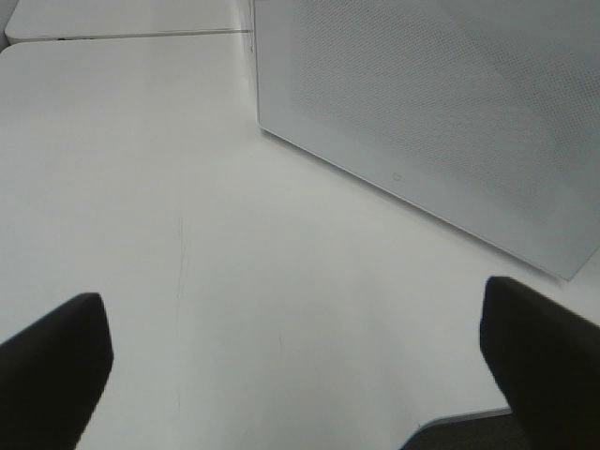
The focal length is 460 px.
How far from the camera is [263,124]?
1.757 feet

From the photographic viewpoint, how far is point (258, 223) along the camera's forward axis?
1.525 ft

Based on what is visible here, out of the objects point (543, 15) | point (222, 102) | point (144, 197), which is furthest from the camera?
point (222, 102)

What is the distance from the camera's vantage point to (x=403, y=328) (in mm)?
396

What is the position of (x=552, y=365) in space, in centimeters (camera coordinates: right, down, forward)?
(5.1, 3.2, 9.3)

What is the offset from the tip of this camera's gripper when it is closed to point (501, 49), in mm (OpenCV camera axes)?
(126, -128, 170)

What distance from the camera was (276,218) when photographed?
1.539ft

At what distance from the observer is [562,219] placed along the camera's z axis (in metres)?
0.325

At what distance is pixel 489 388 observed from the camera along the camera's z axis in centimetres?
36.6

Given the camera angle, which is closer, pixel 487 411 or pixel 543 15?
pixel 543 15

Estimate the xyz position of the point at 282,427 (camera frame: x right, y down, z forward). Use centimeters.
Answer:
(-1.1, 16.3, 34.2)

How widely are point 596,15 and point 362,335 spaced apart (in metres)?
0.275

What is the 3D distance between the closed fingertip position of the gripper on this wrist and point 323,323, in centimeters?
28.5

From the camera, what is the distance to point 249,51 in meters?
0.669

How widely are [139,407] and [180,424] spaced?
34 mm

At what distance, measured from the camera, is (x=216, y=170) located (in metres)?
0.511

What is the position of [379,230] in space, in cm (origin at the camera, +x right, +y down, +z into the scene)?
(8.1, 2.6, 46.3)

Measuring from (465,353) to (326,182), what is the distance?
21.8cm

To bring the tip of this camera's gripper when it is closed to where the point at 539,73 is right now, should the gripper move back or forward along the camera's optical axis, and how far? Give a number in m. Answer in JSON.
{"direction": "forward", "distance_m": 0.161}

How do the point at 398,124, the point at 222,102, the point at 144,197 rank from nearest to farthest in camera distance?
1. the point at 398,124
2. the point at 144,197
3. the point at 222,102

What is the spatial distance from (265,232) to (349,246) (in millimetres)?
83

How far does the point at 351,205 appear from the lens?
0.483 meters

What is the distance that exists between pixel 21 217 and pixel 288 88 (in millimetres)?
293

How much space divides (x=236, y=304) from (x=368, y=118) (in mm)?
200

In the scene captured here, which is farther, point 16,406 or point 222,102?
point 222,102

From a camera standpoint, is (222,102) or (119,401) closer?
(119,401)

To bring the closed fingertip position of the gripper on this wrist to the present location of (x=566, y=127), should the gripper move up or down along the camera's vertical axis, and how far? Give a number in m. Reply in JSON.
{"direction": "up", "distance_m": 0.079}
